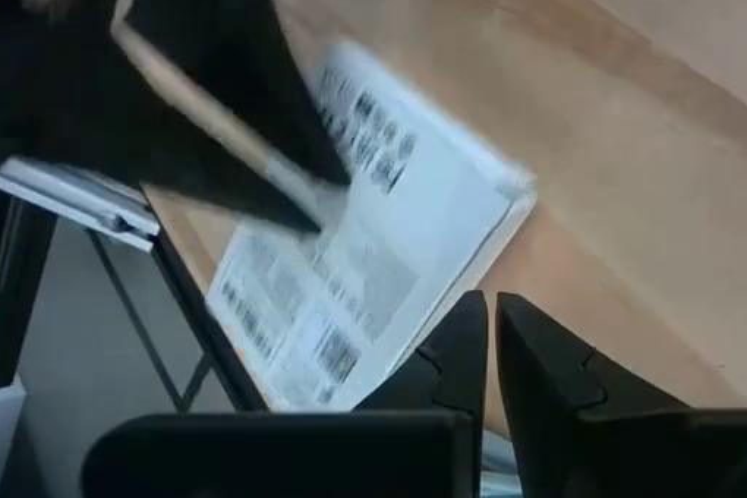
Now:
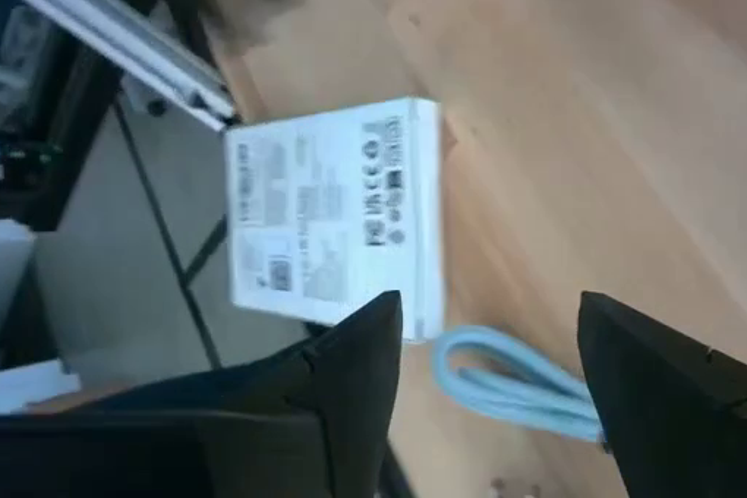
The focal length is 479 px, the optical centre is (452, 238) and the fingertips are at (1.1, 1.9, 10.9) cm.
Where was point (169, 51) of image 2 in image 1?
[87, 182]
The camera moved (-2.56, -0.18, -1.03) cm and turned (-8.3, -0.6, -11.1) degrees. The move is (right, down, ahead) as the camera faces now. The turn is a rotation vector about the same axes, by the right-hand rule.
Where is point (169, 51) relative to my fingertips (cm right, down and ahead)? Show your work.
Same point in image 1: (87, 182)
Lens distortion: small
Without the rotation = (87, 182) rotated by (8.3, 0.6, 11.1) degrees = (106, 39)
Disparity in x = 106 - 169 = -63 px
Pixels from centre = 106 - 452 = -346 px
Depth = (focal length × move right - pixels from centre × move ahead) / disparity = (479 × (-2.56) - (-346) × (-1.03)) / (-63) = (-1226.24 - 356.38) / (-63) = -1582.62 / (-63) = 25.1 cm
Right of the camera ≈ -15.0 cm
Down from the camera ≈ -10.0 cm
From the fingertips = (right, down, depth) - fingertips = (-15.0, -10.0, 25.1) - (1.1, 1.9, 10.9) = (-16.1, -11.9, 14.2) cm
Between the fingers? no
